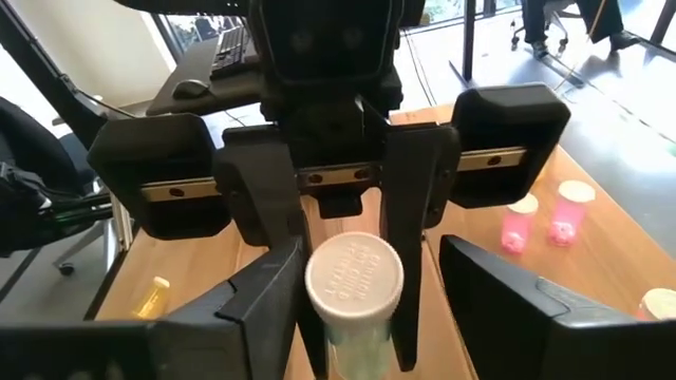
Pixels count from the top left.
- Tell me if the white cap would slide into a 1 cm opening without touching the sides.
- no
